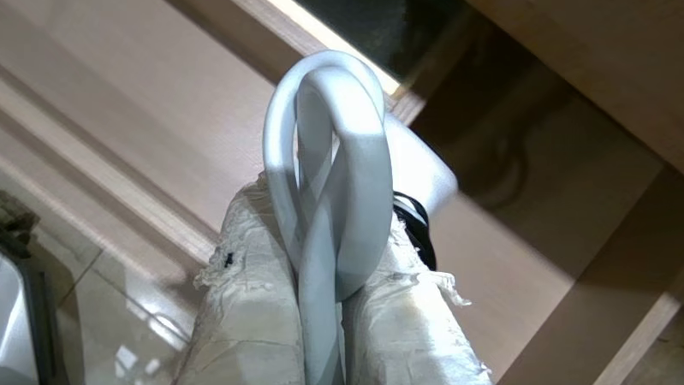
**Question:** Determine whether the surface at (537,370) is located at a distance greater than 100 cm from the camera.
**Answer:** nope

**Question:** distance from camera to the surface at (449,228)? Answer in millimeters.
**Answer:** 545 mm

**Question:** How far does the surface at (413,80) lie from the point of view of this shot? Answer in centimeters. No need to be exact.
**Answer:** 49 cm

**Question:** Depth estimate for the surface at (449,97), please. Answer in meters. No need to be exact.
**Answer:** 0.55 m

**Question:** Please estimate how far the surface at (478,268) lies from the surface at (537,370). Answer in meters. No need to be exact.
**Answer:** 0.10 m

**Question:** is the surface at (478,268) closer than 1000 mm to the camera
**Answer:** yep

